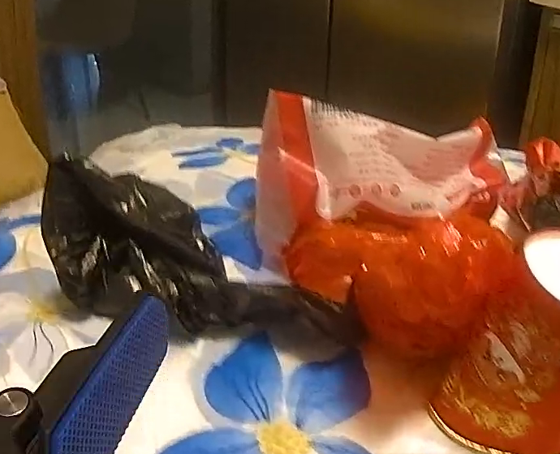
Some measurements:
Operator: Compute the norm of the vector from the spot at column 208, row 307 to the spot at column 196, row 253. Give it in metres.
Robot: roughly 0.027m
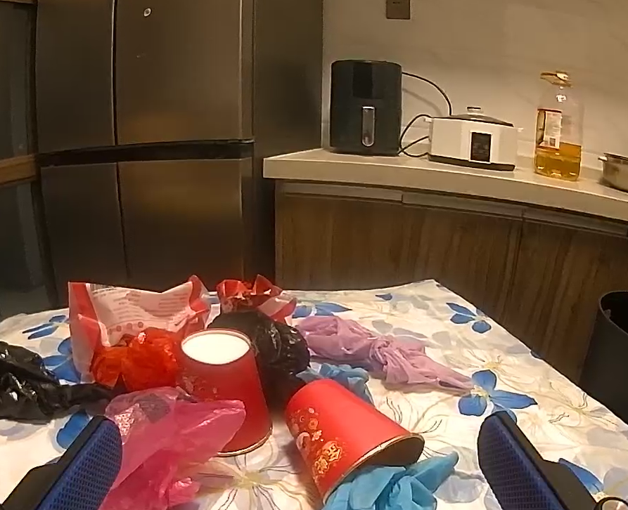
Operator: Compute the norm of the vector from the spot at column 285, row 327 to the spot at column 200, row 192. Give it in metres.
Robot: roughly 0.737m
